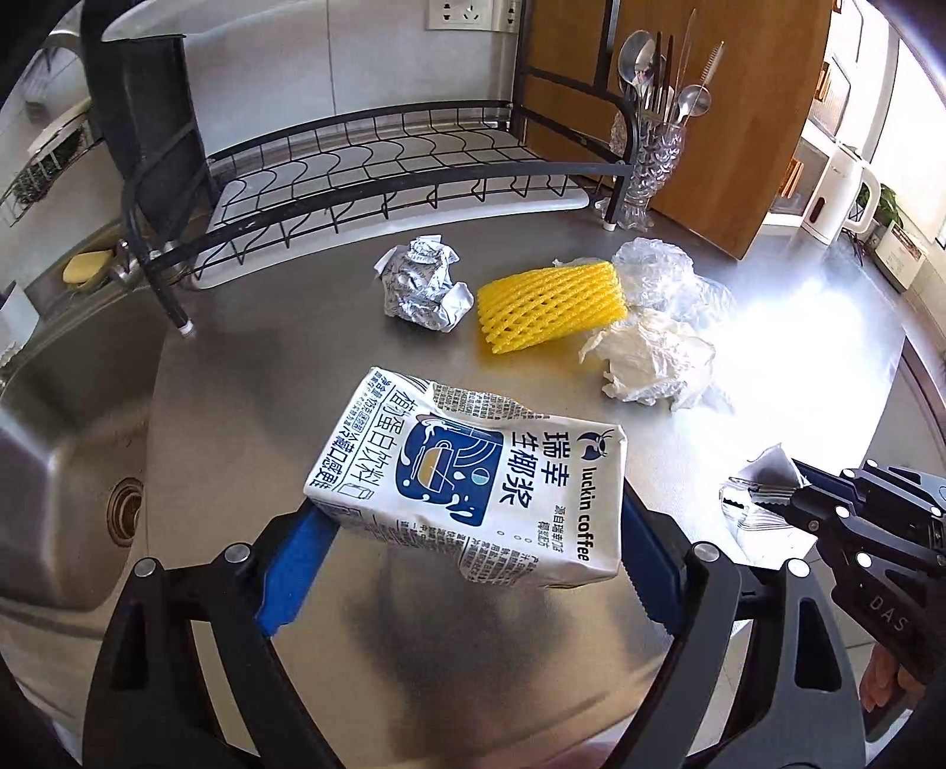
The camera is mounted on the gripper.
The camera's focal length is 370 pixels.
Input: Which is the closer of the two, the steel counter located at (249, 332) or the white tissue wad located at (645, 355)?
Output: the white tissue wad
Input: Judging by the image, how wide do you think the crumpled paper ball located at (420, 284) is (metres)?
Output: 0.045 m
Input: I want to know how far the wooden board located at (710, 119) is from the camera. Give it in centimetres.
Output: 25.1 cm
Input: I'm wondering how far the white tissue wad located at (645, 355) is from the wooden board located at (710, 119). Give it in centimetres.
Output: 31.2 cm
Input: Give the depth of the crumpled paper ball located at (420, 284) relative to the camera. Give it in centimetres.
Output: 21.1 cm
